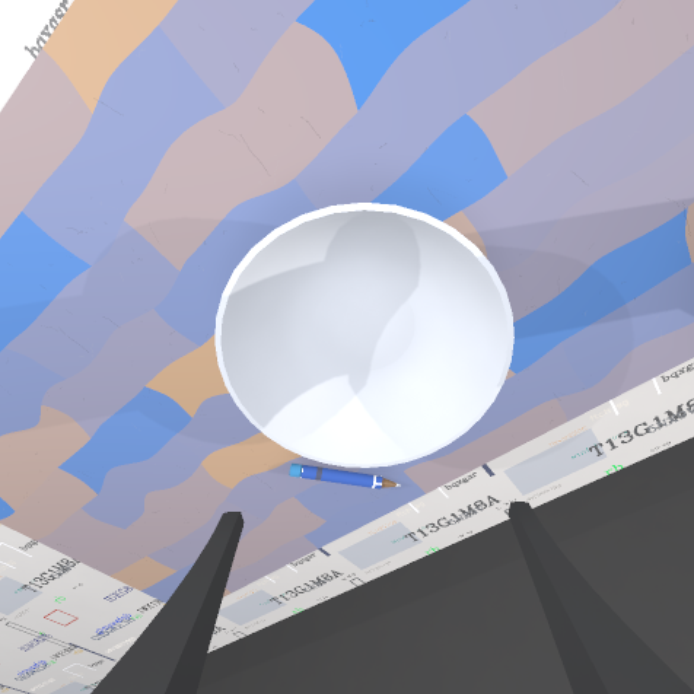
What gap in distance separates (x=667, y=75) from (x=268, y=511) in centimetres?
38.3

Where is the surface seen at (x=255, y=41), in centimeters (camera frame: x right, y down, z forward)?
(-4.0, -13.5, 17.1)

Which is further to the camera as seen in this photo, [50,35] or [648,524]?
[648,524]

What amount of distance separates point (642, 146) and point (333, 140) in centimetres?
15.8

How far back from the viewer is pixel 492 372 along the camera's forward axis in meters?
0.198

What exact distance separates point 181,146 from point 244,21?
6.1 centimetres

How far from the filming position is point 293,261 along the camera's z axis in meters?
0.195

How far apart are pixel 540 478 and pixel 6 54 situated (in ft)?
1.368

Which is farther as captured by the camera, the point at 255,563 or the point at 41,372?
the point at 255,563

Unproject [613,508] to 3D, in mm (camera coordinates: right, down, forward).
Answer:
(397, 241, 500)

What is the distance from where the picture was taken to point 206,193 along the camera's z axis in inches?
7.91

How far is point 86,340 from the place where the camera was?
0.803ft

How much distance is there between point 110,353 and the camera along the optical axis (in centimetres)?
24.9

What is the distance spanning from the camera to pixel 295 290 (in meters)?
0.213

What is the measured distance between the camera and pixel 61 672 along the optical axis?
1.575ft

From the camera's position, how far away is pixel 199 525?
33.0 centimetres

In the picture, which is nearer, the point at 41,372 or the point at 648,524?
the point at 41,372
